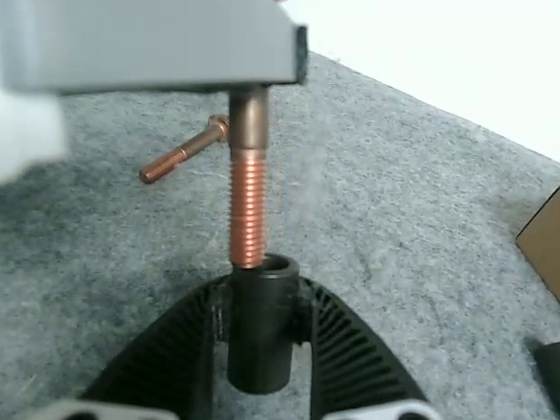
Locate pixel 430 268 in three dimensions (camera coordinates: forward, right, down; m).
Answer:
(0.234, 0.086, 0.034)

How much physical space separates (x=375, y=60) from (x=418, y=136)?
10.7cm

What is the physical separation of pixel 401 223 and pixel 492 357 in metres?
0.090

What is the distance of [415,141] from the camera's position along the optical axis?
33.6cm

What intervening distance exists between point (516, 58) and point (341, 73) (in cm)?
15.2

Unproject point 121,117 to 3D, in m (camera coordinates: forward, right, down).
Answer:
(0.274, -0.105, -0.061)

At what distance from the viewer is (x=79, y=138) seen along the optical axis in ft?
0.820

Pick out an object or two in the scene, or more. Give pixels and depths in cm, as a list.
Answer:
- black sleeve (259, 354): 11.1 cm
- copper bolt (249, 208): 10.2 cm

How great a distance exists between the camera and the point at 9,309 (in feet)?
0.540

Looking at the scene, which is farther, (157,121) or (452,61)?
(452,61)

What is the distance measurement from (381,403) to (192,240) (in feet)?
0.485

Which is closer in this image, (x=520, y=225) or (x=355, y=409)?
(x=355, y=409)

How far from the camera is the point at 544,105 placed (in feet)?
1.152

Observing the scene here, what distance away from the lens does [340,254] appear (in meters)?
0.226

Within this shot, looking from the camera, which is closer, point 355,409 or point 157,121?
point 355,409

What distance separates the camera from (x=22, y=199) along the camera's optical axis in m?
0.207

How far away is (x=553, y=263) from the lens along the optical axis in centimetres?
24.1

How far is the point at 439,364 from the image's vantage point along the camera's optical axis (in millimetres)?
189
